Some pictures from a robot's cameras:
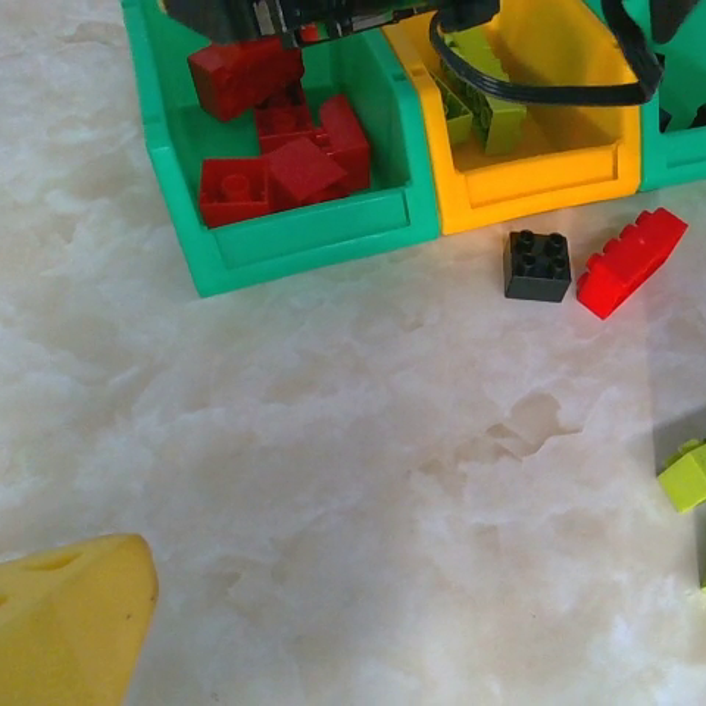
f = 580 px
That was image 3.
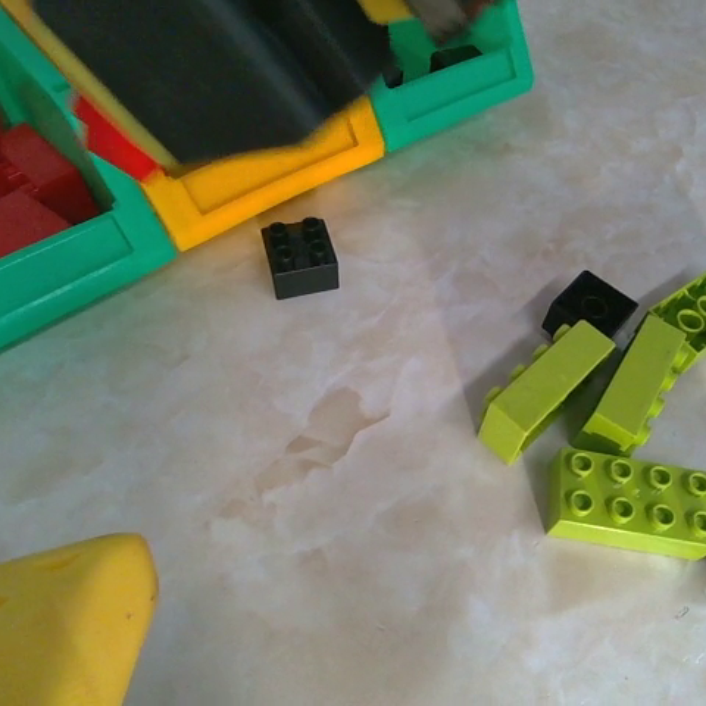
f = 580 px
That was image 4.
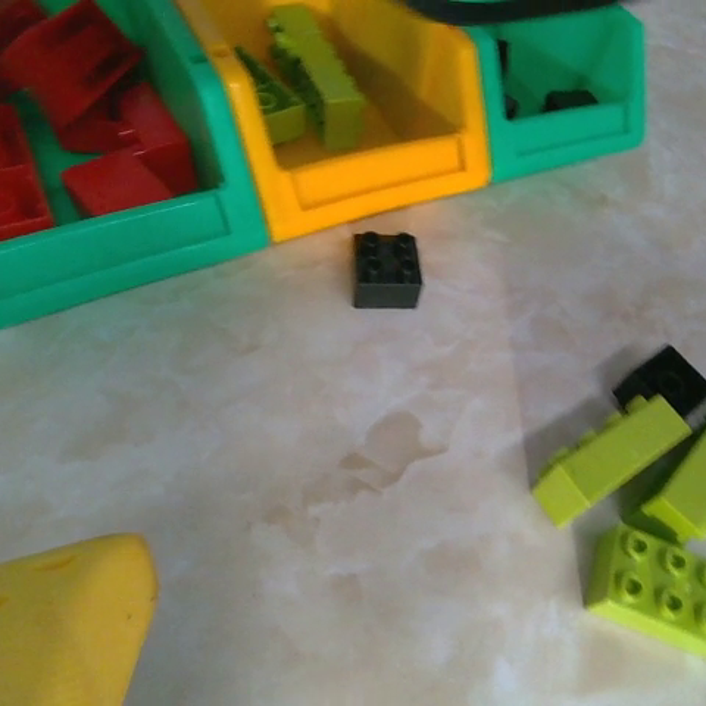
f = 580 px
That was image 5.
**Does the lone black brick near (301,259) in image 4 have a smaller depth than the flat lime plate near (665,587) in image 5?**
nope

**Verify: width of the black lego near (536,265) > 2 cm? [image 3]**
yep

